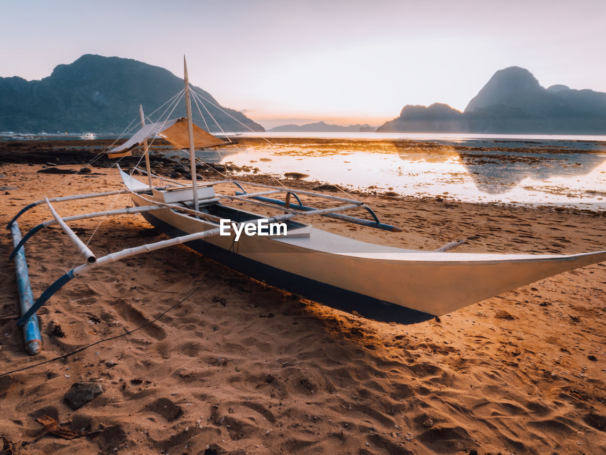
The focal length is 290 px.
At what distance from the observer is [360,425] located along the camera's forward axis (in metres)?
2.38

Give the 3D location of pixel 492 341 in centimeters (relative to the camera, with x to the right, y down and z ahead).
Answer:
(237, 142, 358)

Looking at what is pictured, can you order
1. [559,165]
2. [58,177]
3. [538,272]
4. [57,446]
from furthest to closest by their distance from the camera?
[559,165] → [58,177] → [538,272] → [57,446]

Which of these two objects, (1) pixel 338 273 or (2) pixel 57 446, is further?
(1) pixel 338 273

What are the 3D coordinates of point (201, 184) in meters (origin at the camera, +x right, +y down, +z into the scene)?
(-2.37, -1.01, 6.76)

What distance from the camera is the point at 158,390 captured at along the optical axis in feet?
8.65

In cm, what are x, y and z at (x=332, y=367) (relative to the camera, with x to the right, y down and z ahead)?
(32, 147, 305)

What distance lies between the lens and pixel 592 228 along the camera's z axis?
25.8ft

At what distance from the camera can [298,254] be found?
365 cm

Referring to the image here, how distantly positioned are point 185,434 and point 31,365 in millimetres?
1781

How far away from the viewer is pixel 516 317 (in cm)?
410

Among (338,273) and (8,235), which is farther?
(8,235)

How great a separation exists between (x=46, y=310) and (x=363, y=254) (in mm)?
3927

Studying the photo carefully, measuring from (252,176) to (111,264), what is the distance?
12.8 metres

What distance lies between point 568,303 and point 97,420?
19.9 ft

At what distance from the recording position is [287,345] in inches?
132

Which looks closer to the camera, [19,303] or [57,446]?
[57,446]

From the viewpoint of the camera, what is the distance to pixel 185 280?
4.72m

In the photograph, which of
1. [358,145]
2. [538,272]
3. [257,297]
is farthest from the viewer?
[358,145]

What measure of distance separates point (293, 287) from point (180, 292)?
1773 mm

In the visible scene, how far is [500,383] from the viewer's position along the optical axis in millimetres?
2899

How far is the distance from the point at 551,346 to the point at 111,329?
5.25 m

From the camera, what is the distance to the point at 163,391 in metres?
2.63
